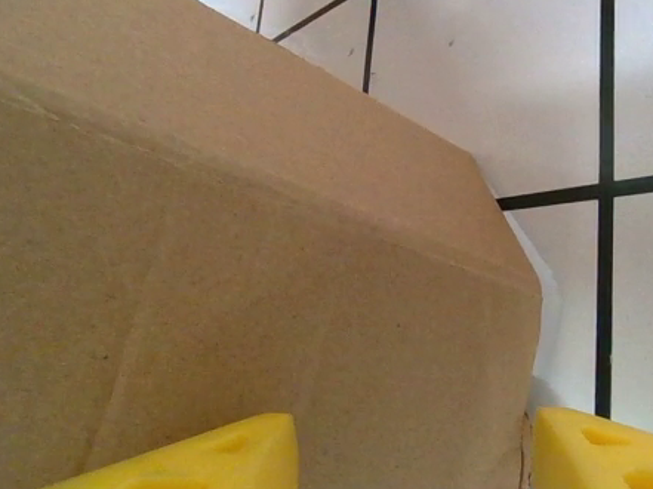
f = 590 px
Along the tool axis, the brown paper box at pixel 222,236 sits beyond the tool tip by 0.7 cm.
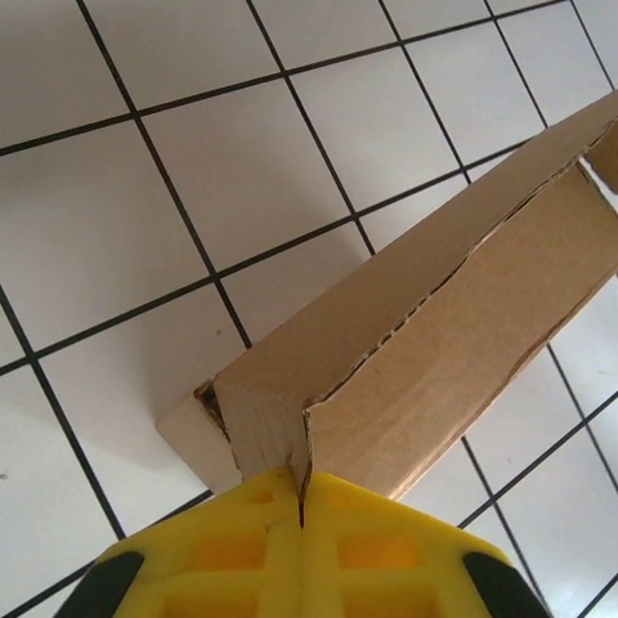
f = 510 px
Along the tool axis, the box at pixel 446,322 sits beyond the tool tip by 5.3 cm.
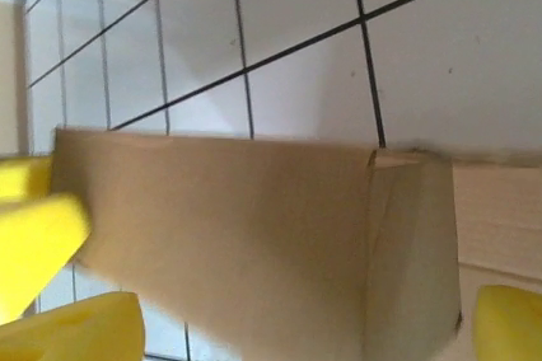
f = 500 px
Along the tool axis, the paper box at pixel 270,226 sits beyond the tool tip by 1.6 cm.
